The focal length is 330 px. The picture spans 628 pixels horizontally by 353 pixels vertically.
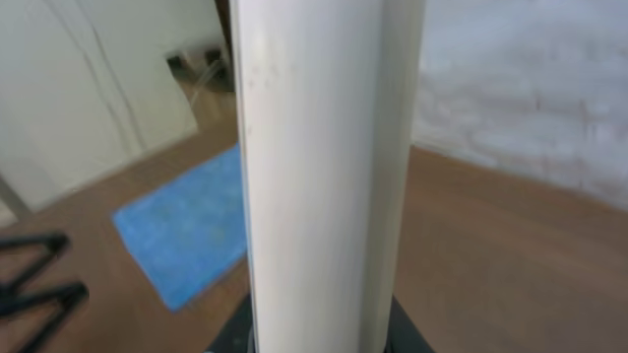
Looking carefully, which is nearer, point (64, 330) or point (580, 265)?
point (580, 265)

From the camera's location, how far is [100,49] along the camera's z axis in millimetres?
1278

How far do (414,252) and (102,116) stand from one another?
1405mm

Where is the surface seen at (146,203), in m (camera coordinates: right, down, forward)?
(-0.312, 0.050, 0.620)

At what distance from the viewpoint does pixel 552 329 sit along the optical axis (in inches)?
12.19

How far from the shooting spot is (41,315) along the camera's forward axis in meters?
0.441

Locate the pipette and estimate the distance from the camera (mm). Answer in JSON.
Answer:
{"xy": [317, 178], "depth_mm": 48}

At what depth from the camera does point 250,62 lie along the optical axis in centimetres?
4.6

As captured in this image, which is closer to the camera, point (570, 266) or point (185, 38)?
point (570, 266)

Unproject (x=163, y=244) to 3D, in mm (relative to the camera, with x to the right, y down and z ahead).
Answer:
(-234, 107, 514)

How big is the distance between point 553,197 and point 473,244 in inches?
5.63

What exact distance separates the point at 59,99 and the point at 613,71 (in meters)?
1.569

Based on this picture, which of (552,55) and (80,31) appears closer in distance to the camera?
(552,55)

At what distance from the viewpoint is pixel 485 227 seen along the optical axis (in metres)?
0.424

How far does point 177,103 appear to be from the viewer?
152.0 centimetres

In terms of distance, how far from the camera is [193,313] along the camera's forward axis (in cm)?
40.3

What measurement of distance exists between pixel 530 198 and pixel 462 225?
0.107m

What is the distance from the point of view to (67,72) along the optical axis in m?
1.238
